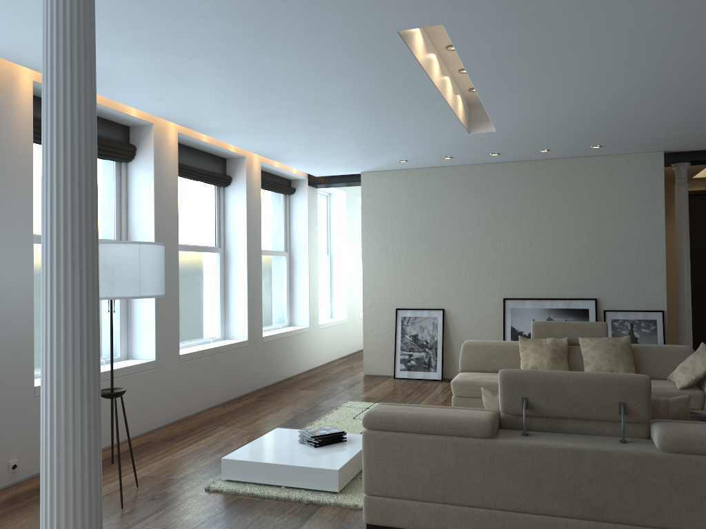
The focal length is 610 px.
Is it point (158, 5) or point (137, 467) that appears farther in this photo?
point (137, 467)

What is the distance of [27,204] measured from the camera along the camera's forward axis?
15.0ft

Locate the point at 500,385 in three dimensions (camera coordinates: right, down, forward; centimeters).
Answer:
(84, 69, 347)

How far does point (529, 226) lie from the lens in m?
8.23

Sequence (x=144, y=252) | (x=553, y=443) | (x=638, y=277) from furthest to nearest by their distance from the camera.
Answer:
(x=638, y=277)
(x=144, y=252)
(x=553, y=443)

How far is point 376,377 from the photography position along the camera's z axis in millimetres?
8814

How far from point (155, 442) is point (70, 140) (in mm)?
4230

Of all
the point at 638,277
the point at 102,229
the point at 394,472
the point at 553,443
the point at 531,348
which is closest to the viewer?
the point at 553,443

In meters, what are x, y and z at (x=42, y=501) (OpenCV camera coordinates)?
(-0.95, 0.73, 1.88)

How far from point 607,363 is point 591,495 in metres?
3.36

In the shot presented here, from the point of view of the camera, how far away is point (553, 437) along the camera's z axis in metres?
3.36

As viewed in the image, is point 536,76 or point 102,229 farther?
point 102,229

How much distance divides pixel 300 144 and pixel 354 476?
3.98 metres

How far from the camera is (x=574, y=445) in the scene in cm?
319

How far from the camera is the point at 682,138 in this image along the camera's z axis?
696 cm

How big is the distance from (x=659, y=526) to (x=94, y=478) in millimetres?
2669

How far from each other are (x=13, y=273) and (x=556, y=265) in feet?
20.8

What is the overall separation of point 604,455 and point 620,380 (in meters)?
0.41

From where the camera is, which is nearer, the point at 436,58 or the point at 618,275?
the point at 436,58

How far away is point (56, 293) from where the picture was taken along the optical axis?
6.12 ft

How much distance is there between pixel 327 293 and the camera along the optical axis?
1121 centimetres

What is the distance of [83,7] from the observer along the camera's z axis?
1.92 metres

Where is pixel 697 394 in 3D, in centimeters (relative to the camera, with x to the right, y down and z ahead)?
(316, 119, 560)
